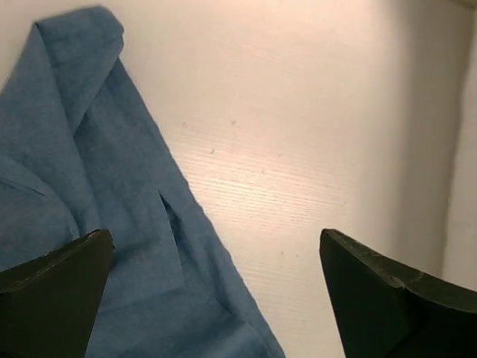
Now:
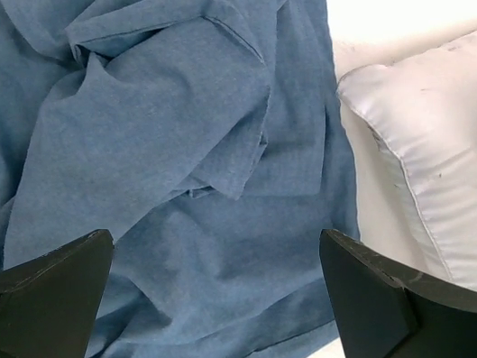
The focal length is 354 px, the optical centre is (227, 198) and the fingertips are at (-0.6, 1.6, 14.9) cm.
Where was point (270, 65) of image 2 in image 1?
[76, 186]
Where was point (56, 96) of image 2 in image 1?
out of view
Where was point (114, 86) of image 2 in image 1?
out of view
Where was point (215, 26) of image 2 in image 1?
out of view
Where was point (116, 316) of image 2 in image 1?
out of view
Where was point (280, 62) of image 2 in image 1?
[105, 168]
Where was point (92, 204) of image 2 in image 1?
out of view
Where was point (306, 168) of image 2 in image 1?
[161, 266]
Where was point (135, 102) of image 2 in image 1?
out of view
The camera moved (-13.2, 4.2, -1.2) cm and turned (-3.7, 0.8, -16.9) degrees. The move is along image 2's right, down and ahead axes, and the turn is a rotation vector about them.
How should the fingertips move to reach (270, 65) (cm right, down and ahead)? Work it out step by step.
Match in image 1: (76, 186)
Lens distortion: small
Without the rotation = (76, 186) rotated by (3.7, -0.8, 16.9) degrees = (82, 118)
Parallax in x = 82 - 270 = -188 px
Pixels from centre = 82 - 227 = -145 px
Depth = (focal length * move right - pixels from centre * move ahead) / parallax = (354 * (-13.2) - (-145) * (-1.2)) / (-188) = (-4672.8 - 174) / (-188) = -4846.8 / (-188) = 25.8 cm
Right of the camera = (x - centre x) * depth / focal length = (270 - 227) * 25.8 / 354 = 3.1 cm
Down from the camera = (y - centre y) * depth / focal length = (65 - 198) * 25.8 / 354 = -9.7 cm
Offset = (right, down, depth) - fingertips = (3.1, -9.7, 25.8) - (-0.6, 1.6, 14.9) = (3.7, -11.3, 10.9) cm
Is that point where the fingertips would close? no
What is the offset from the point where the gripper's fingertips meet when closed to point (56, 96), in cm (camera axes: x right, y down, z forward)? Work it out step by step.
Match in image 1: out of view, so can't triangulate
Depth by eye: about 23.2 cm
Right of the camera = (x - centre x) * depth / focal length = (56 - 227) * 23.2 / 354 = -11.2 cm
Down from the camera = (y - centre y) * depth / focal length = (96 - 198) * 23.2 / 354 = -6.7 cm
Offset = (right, down, depth) - fingertips = (-11.2, -6.7, 23.2) - (-0.6, 1.6, 14.9) = (-10.6, -8.3, 8.3) cm
Is that point where the fingertips would close? no
